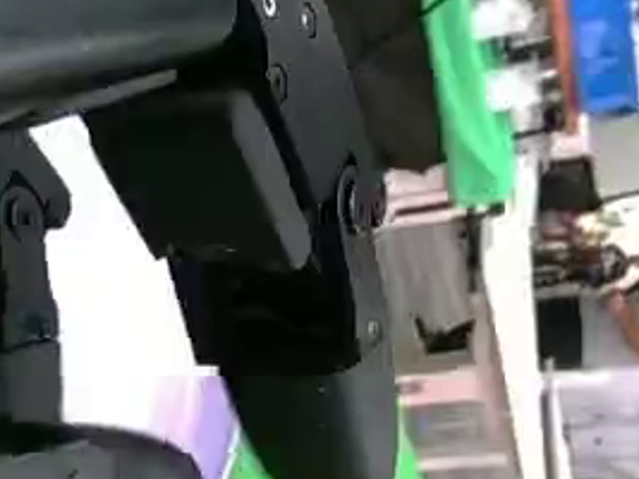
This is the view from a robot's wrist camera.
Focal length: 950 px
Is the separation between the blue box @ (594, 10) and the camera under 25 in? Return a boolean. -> false
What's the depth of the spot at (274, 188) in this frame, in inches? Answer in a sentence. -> Along the camera's viewing axis, the spot at (274, 188) is 4.8 in out.
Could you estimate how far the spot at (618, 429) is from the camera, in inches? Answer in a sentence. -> In camera coordinates, the spot at (618, 429) has a depth of 174.0 in.
